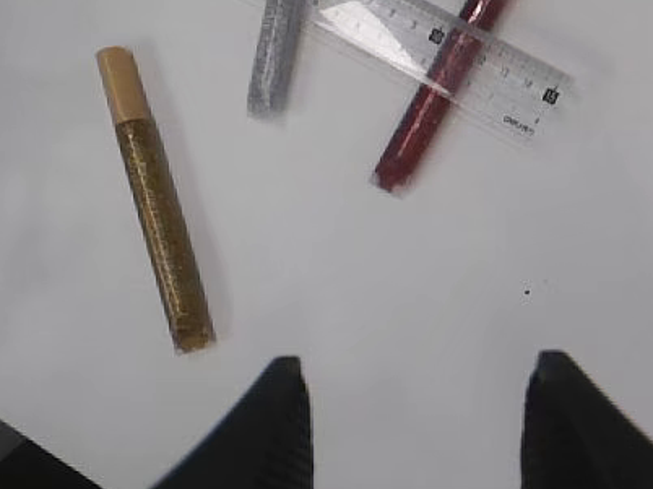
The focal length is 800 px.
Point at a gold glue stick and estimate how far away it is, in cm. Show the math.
Pixel: (161, 216)
Edge pixels: (114, 48), (197, 348)
Size in the image = sqrt((197 - 114)^2 + (348 - 48)^2) = 311 px
Real size ≈ 12.9 cm
Distance from the camera = focal length * real size / size in the image = 800 * 12.9 / 311 = 33.2 cm
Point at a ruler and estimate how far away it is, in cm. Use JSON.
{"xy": [510, 93], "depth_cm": 30.4}
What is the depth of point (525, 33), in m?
0.318
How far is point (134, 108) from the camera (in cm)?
33.1
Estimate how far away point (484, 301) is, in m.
0.317
